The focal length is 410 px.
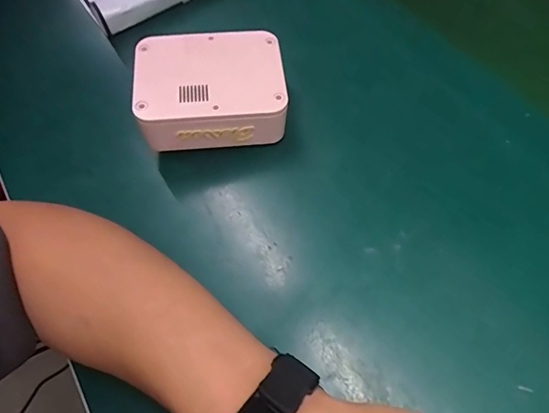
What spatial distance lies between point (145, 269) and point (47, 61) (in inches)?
6.16

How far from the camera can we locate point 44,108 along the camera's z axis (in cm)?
35.5

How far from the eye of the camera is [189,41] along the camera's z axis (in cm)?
36.8

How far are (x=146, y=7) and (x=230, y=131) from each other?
20.4 centimetres

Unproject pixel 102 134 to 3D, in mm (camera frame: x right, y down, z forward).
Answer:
(-207, -86, 497)

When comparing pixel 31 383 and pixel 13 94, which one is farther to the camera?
pixel 31 383

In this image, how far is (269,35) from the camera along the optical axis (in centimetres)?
37.8

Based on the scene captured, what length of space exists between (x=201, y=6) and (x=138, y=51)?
0.515 ft

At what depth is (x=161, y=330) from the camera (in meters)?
0.24

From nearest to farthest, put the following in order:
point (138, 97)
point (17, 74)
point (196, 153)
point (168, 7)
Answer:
point (17, 74), point (138, 97), point (196, 153), point (168, 7)

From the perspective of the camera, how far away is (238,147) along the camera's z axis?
373mm

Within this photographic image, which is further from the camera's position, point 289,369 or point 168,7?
point 168,7

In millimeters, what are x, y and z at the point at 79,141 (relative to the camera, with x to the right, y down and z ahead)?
(-222, -73, 468)

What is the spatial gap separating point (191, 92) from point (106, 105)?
0.530 ft

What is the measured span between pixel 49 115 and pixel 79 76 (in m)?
0.05

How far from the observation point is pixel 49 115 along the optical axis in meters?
0.38

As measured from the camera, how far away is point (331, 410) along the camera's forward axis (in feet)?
0.69

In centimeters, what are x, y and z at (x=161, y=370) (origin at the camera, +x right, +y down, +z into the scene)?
(-6.5, 9.3, 23.5)

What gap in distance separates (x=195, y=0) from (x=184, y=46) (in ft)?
0.50

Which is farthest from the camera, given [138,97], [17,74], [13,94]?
[138,97]

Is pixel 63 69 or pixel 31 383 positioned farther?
pixel 31 383

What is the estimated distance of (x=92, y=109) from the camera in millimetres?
431

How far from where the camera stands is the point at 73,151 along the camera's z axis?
0.48 metres
